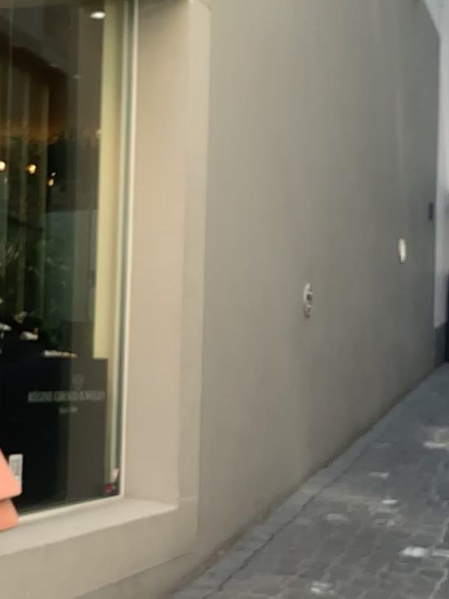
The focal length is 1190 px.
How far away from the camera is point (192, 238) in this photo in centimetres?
408

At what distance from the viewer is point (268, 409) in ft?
15.6

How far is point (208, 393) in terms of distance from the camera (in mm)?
4288

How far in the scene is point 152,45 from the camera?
407 centimetres

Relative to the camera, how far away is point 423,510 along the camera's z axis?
4827 millimetres

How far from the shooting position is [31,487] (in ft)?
14.0

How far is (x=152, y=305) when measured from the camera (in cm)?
401
